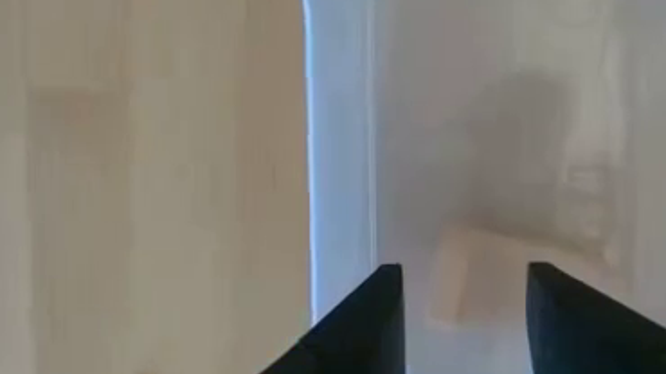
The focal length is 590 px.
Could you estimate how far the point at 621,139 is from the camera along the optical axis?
0.656 ft

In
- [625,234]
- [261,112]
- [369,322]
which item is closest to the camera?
[369,322]

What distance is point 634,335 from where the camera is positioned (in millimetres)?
71

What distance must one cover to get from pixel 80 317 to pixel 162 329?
0.128 feet

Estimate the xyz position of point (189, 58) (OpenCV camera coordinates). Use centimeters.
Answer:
(-5.6, -5.1, 24.3)

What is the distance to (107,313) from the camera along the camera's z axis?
0.264 metres

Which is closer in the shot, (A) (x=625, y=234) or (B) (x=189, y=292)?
(A) (x=625, y=234)

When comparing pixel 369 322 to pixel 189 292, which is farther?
pixel 189 292

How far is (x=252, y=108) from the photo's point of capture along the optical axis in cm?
23.8

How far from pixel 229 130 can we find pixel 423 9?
90mm

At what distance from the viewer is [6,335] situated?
0.279 m

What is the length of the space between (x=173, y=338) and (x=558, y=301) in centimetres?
20.5

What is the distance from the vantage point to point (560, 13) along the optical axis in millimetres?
203

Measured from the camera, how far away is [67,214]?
0.868ft

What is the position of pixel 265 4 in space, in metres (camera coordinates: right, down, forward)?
(-0.025, -0.071, 0.233)

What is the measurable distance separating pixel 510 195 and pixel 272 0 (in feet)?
0.387

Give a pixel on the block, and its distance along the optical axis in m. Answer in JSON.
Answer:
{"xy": [468, 276], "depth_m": 0.220}

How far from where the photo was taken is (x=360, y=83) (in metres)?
0.225
